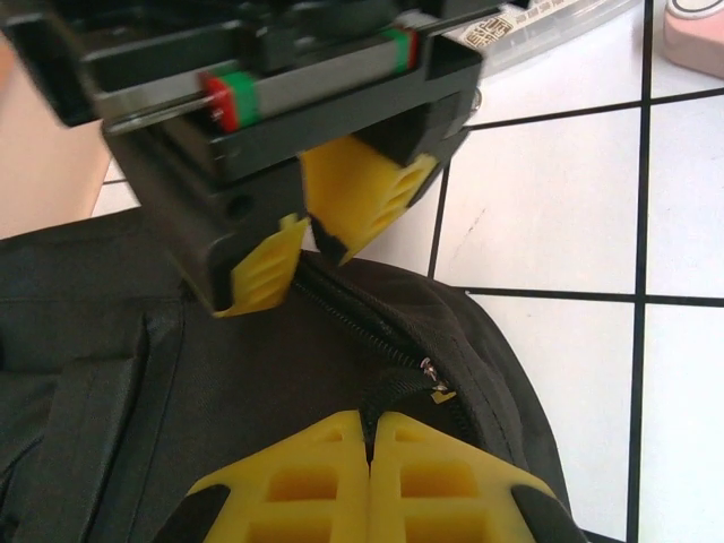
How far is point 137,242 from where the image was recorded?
10.98 inches

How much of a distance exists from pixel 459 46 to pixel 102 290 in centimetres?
25.9

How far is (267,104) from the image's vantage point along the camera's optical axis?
0.234 ft

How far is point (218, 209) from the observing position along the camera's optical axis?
0.270 ft

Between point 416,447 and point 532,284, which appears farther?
point 532,284

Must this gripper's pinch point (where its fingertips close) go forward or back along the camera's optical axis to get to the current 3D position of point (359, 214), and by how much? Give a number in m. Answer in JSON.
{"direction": "forward", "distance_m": 0.048}

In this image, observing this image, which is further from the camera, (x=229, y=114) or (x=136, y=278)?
(x=136, y=278)

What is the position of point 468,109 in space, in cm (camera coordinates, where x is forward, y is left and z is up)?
(11.1, -2.7, 4.1)

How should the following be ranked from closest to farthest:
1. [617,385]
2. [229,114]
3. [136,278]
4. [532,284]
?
[229,114], [617,385], [532,284], [136,278]

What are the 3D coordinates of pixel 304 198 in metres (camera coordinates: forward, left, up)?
(0.096, 0.012, 0.016)

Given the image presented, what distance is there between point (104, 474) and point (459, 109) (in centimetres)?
22.7

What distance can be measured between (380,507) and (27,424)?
27.4 cm

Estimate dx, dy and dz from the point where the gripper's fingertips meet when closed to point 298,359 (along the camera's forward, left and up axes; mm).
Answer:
(112, 30, -5)

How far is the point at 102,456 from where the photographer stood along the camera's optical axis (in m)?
0.217

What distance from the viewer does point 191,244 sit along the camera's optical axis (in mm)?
89

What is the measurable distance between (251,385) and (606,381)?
16.0 centimetres

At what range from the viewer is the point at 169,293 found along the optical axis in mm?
258

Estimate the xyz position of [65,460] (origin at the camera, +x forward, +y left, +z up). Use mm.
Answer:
(222, 148, -94)

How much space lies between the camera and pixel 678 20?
20.0cm

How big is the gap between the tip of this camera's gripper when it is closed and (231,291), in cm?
4.6

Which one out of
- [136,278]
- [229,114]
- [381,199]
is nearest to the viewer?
[229,114]

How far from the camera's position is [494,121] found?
0.259m

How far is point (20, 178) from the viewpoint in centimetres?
45.0

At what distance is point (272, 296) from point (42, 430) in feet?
0.675

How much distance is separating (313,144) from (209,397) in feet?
0.579

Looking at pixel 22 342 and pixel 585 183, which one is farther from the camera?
pixel 22 342

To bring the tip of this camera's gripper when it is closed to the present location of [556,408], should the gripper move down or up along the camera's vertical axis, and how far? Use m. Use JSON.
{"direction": "down", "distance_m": 0.026}
